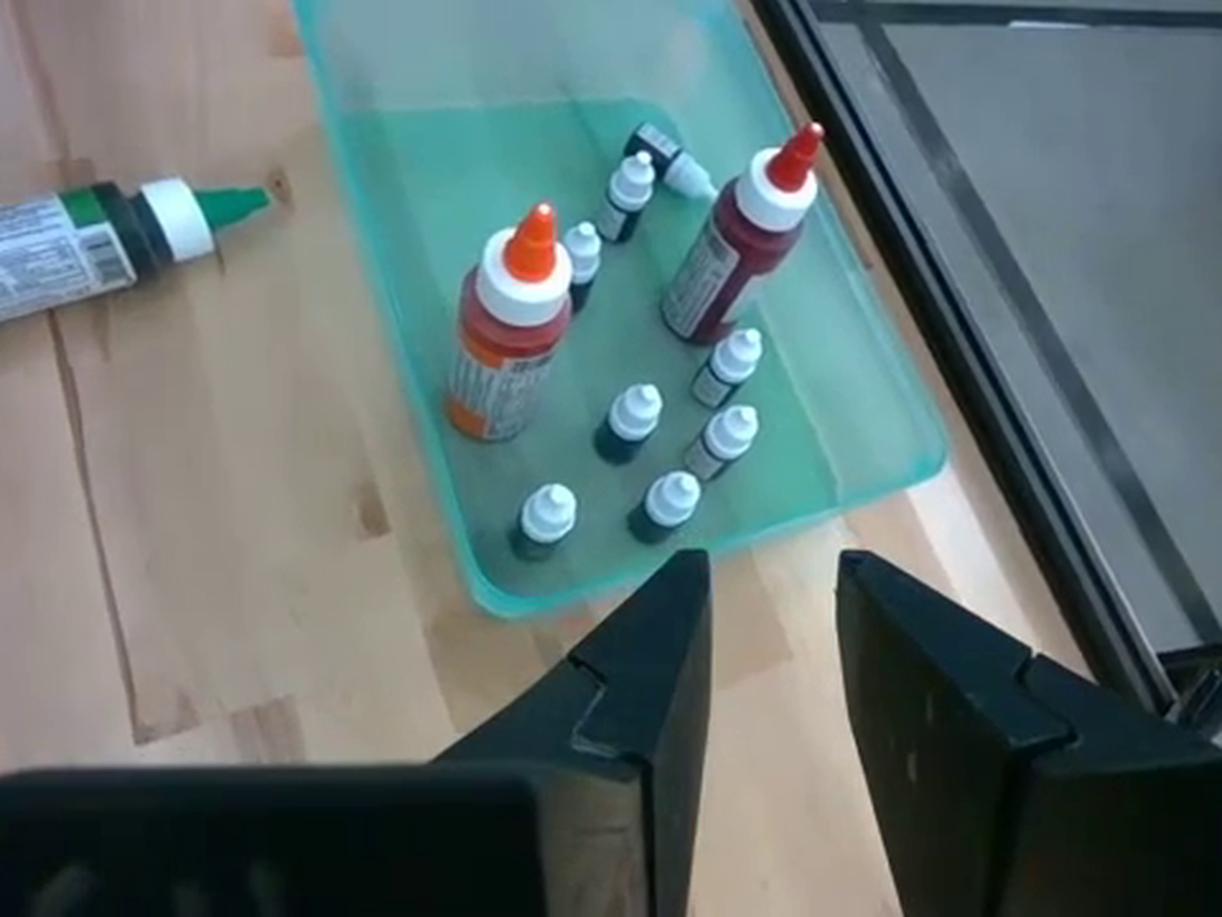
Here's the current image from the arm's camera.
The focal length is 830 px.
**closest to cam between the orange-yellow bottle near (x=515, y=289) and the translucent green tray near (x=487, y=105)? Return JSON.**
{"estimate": "orange-yellow bottle"}

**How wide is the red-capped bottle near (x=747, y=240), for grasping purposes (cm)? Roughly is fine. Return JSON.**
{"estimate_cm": 3}

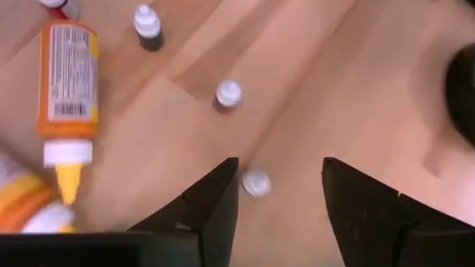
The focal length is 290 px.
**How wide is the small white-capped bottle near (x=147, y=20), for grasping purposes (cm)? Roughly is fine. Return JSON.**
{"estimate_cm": 2}

